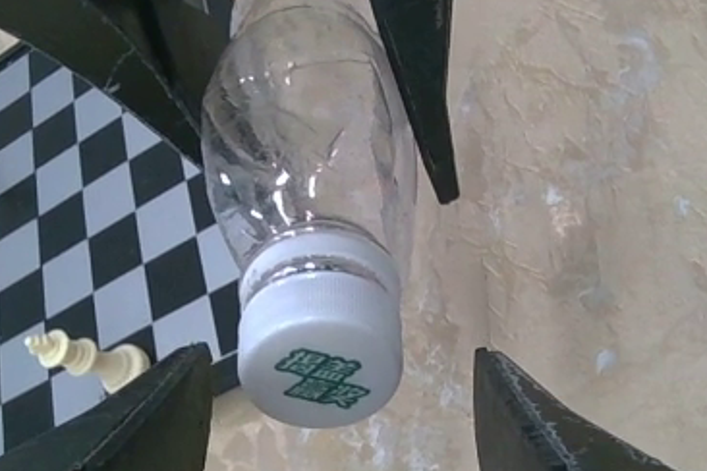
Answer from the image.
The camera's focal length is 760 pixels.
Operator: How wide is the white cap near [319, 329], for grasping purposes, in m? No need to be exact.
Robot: 0.03
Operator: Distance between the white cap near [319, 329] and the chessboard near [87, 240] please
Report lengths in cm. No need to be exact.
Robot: 34
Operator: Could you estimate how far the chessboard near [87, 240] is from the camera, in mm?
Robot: 425
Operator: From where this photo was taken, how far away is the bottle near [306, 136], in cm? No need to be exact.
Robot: 16
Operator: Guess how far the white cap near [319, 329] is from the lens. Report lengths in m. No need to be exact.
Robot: 0.12
